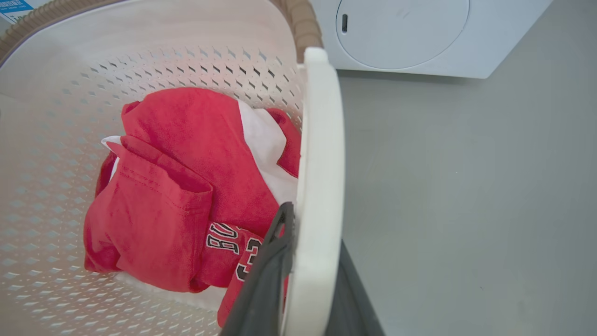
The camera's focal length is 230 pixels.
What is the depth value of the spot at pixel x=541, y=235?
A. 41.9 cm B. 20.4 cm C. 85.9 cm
B

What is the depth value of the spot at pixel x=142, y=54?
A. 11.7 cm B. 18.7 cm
B

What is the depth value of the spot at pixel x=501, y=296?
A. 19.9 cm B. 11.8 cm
A

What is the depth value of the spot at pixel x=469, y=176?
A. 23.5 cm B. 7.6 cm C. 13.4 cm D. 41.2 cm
A

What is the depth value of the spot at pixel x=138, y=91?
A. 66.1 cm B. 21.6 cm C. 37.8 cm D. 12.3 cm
B

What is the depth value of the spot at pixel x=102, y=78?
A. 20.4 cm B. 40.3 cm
A

